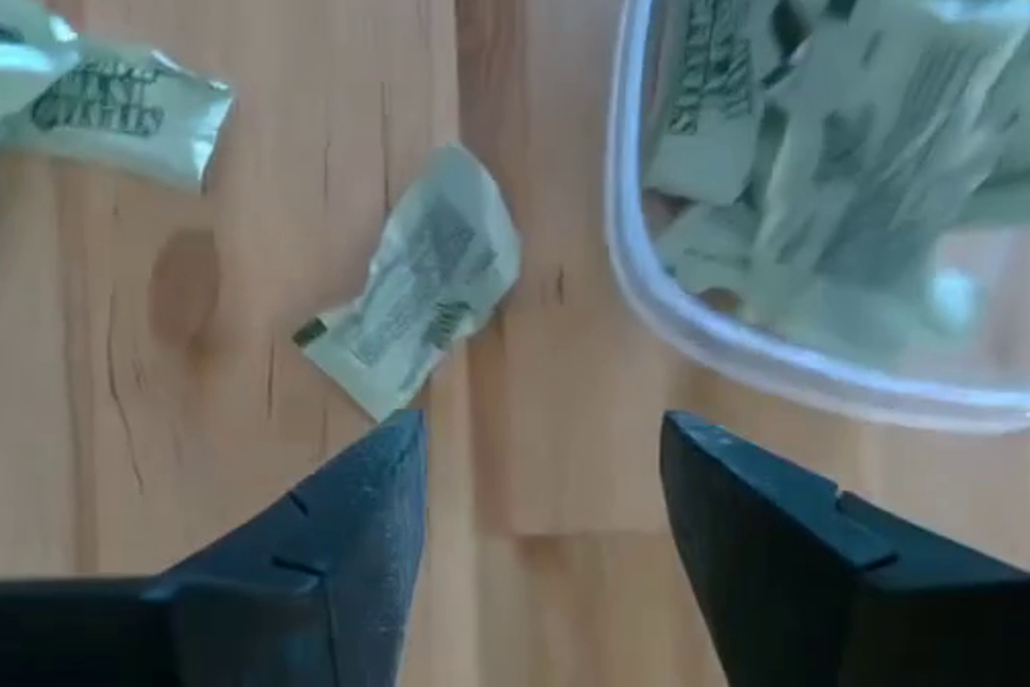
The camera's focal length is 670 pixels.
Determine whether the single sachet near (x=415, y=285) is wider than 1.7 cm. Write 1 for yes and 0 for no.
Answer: 1
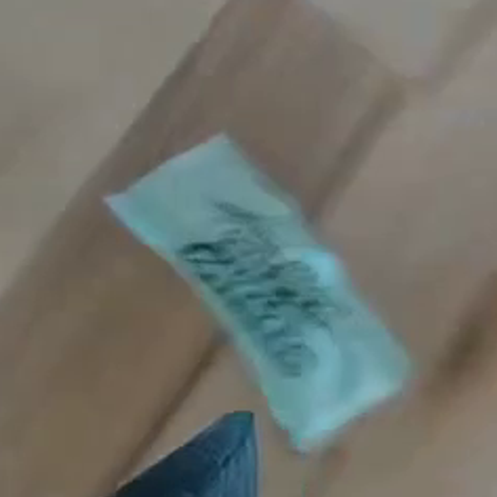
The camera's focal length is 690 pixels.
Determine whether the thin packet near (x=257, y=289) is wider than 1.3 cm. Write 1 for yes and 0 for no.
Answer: 1
